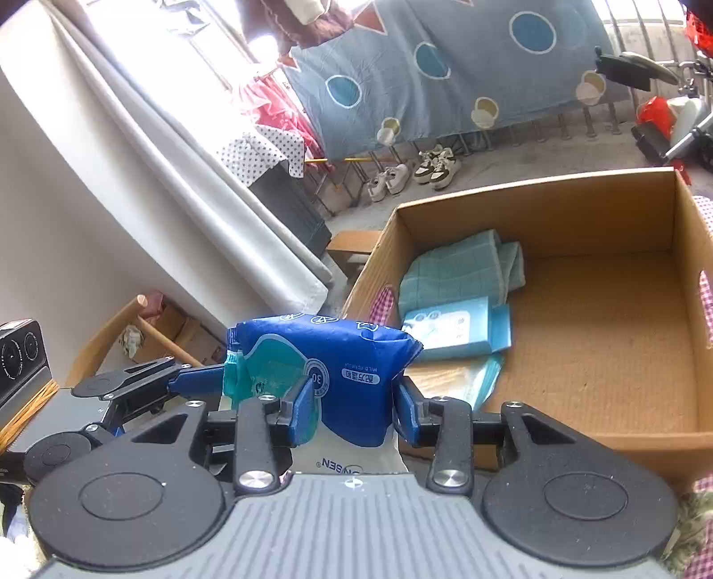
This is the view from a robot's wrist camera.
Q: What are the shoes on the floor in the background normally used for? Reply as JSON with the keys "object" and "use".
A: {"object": "shoes", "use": "worn on the feet for walking"}
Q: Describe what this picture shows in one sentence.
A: A black gripper holds a blue and white plastic pack beside an open cardboard box containing a folded cloth and light blue packs, with shoes and hanging fabric in the background.
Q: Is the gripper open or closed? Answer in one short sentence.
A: The gripper is closed around a pack.
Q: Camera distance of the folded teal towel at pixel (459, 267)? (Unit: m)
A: 0.403
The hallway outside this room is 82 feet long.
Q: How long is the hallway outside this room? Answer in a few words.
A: 82 feet
